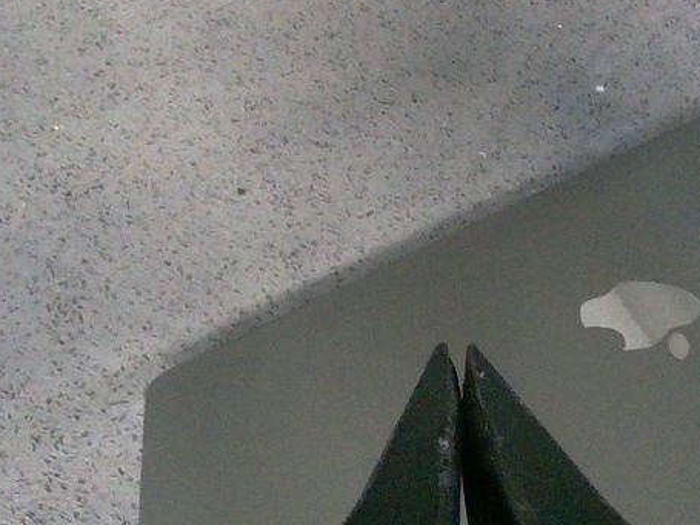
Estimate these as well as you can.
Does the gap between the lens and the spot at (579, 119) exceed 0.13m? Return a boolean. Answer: True
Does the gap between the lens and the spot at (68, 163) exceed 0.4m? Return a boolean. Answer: False
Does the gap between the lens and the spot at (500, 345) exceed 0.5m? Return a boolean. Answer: False
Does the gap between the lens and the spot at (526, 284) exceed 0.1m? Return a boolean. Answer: True
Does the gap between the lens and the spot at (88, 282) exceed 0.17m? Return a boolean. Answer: True
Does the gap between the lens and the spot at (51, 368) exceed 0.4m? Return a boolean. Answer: False
